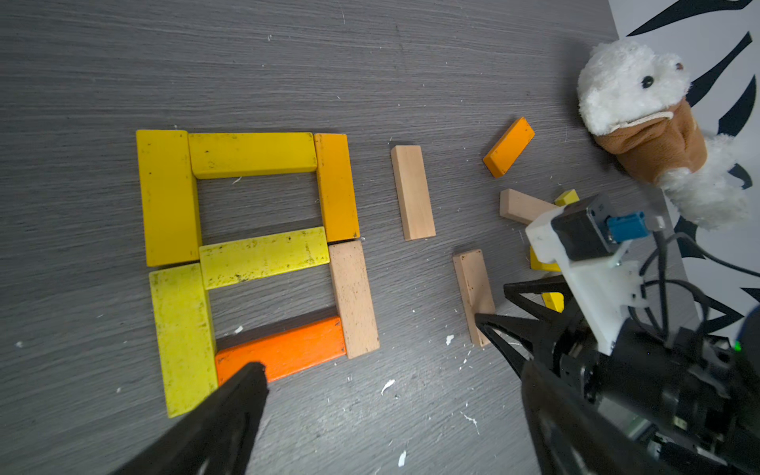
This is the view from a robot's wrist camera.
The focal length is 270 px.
Query: You're trying to reach the orange plank @ column 289, row 352. Move left or right?
Result: Left
Query: how far is the plain tan block @ column 415, row 206 off the gripper centerline, left or right?
Result: 0.029 meters to the right
Query: Is the orange plank @ column 289, row 352 still farther away than 0.06 meters along the line the tool tip is pointing? Yes or no?
Result: Yes
Query: Along the approach direction, how far must the gripper still advance to reach the plain tan block @ column 415, row 206?
Result: 0.182 meters
